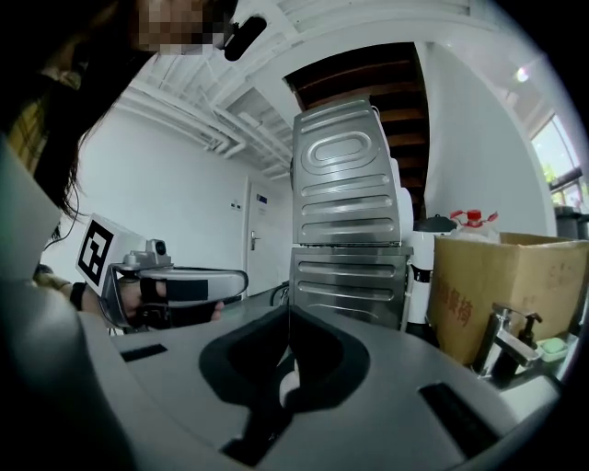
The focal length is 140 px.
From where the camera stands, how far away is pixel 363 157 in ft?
1.668

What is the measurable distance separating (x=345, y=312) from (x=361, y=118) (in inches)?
35.20

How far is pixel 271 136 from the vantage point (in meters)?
1.544

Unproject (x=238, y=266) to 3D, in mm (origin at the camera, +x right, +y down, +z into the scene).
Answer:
(-798, 424, 1998)

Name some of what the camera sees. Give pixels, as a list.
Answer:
- green soap dish [552, 348]
- red-capped jug [472, 221]
- small dark pump-topped bottle [527, 331]
- tap [499, 348]

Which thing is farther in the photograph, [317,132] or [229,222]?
[229,222]

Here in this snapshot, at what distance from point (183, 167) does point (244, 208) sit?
103.1 cm

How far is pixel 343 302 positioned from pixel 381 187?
1.598 feet

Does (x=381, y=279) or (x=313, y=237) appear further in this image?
(x=313, y=237)

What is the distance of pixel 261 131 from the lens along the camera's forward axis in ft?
4.701

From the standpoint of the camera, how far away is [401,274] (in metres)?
0.422

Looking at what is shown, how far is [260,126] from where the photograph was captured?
1359mm

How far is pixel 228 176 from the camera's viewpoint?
184.7 centimetres

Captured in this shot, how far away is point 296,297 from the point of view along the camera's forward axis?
63.6 centimetres

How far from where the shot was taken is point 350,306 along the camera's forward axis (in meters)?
0.508

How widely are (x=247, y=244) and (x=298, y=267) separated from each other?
1663 millimetres

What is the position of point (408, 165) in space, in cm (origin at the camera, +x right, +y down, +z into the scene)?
(133.8, -84.2, 121.7)
